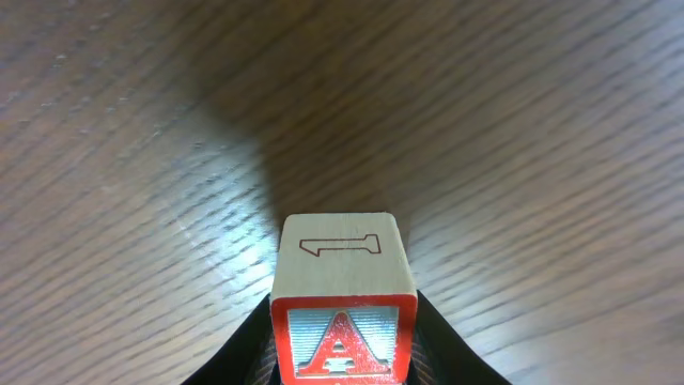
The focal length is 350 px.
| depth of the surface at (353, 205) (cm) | 9.3 |
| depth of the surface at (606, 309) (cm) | 11.7 |
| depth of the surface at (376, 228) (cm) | 8.8 |
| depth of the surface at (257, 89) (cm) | 7.7 |
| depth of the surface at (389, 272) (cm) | 7.6 |
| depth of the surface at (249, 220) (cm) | 9.4 |
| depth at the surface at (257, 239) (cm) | 9.7 |
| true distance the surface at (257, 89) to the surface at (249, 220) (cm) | 3.6 |
